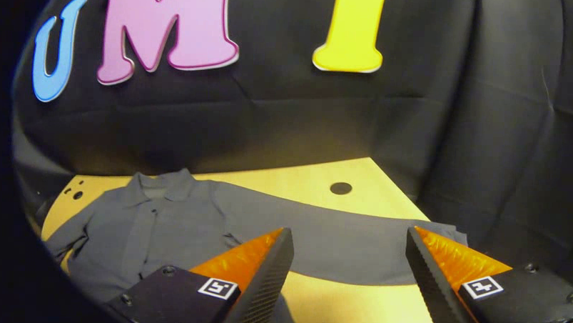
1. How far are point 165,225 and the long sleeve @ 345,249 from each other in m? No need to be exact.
0.37 meters.
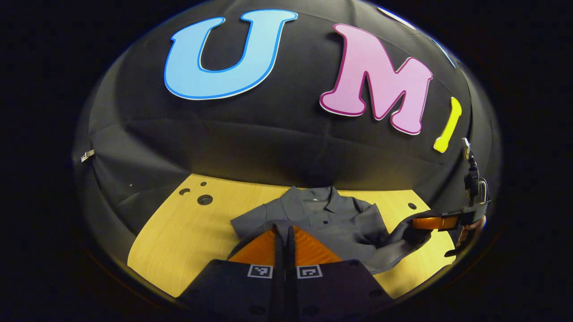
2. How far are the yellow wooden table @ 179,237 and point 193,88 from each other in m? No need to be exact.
0.43 meters.
